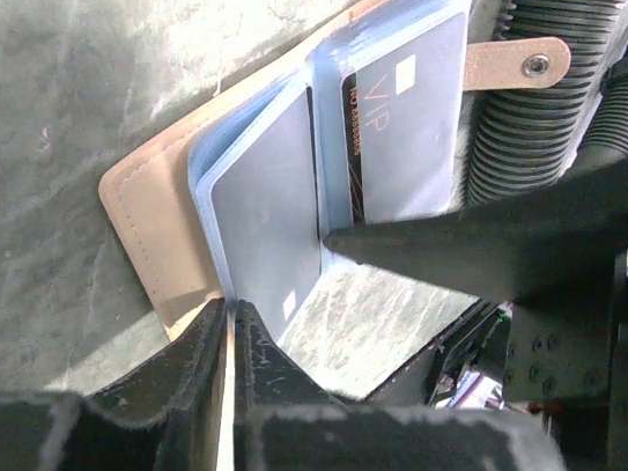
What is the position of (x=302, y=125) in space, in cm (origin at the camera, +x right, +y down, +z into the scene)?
(-0.4, -3.3, 15.4)

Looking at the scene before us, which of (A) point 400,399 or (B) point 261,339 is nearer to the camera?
(B) point 261,339

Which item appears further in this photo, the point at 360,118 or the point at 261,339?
the point at 360,118

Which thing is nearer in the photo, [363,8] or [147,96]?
[147,96]

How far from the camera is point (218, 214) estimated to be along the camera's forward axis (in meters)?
0.131

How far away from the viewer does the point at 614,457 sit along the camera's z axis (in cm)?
13.4

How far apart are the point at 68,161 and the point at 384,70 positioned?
0.099 meters

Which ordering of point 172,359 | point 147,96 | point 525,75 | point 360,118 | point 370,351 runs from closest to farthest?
point 172,359
point 147,96
point 360,118
point 525,75
point 370,351

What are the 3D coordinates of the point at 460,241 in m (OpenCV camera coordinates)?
(0.046, 0.002, 0.166)

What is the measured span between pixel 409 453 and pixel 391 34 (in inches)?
5.68

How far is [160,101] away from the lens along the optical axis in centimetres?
12.1

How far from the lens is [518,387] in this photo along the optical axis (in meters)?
0.185

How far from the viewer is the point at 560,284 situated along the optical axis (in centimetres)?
17.9

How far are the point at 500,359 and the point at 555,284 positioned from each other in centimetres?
33.8

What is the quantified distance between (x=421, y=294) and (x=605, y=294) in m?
0.184

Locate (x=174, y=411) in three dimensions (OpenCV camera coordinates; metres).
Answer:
(-0.019, 0.024, 0.067)

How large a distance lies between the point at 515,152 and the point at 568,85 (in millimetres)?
39

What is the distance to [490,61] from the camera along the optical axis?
0.761ft

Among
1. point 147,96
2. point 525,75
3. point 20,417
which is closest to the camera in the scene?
point 20,417

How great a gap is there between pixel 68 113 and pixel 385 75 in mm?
98

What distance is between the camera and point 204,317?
0.121 m

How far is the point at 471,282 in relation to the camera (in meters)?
0.193

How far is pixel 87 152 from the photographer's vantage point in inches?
4.34
